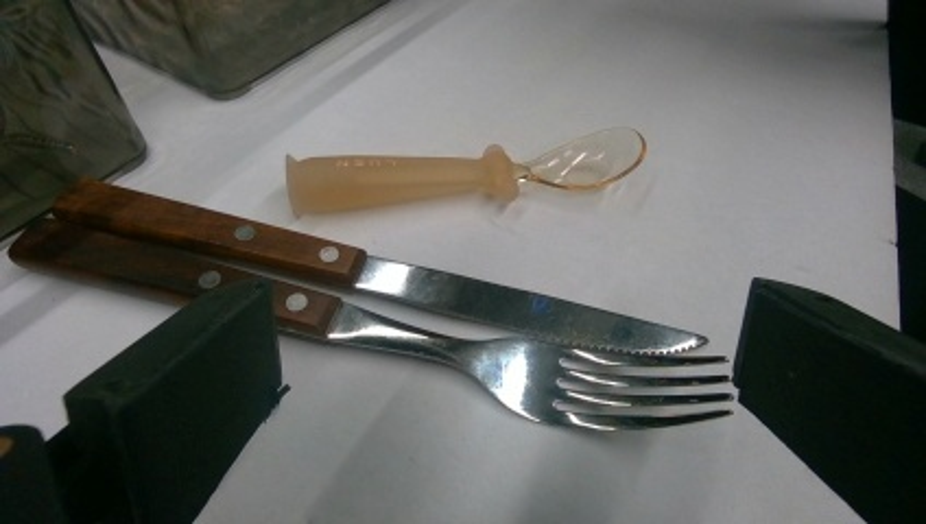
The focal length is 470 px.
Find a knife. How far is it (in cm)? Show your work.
Position in the image: (123, 212)
Edges: (62, 196), (676, 352)
Size in the image = sqrt((676 - 62)^2 + (352 - 196)^2) = 634 px
Physical size: about 19.3 cm
Depth = focal length * physical size / size in the image = 470 * 19.3 / 634 = 14.3 cm
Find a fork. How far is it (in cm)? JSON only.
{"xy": [566, 387], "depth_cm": 13.0}
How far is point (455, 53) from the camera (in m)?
0.236
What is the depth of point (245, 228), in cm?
14.4
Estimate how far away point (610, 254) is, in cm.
16.3
